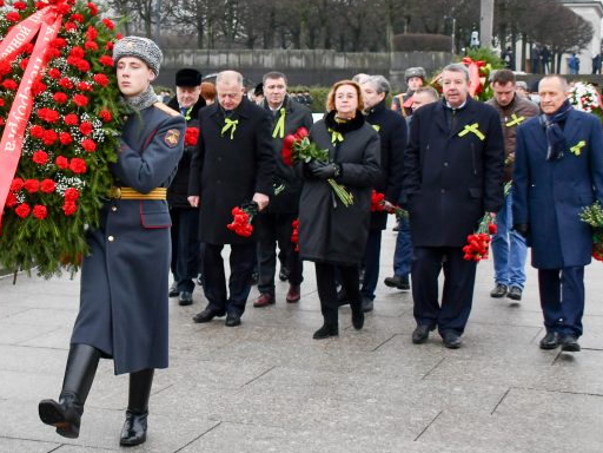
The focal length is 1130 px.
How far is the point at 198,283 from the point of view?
10.6m

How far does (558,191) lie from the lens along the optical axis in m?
7.74

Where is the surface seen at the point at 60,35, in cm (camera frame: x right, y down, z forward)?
(-111, -88, 515)

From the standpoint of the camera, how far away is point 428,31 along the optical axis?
7076cm

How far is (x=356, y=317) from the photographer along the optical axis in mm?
8442

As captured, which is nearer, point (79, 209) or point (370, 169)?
point (79, 209)

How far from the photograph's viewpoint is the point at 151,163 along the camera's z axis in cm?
513

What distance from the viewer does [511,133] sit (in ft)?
32.6

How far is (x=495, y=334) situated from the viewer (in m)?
8.36

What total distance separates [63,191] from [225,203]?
3.77 m

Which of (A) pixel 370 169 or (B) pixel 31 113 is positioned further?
(A) pixel 370 169

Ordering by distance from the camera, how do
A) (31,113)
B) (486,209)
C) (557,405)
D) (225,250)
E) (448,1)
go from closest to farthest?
(31,113), (557,405), (486,209), (225,250), (448,1)

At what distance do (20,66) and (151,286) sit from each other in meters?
1.18

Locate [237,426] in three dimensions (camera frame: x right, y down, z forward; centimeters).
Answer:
(-33, 102, 576)

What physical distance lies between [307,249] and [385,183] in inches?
55.3

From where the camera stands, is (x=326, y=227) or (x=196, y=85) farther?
(x=196, y=85)

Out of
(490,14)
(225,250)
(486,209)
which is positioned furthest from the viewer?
(490,14)

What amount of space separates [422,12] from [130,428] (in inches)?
2596

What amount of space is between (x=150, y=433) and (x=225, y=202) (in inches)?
129

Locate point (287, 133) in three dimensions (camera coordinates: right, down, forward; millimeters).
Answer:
(-110, -749, 9164)

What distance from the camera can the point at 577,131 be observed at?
7696mm

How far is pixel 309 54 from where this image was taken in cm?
5557

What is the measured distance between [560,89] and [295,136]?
1.92 metres
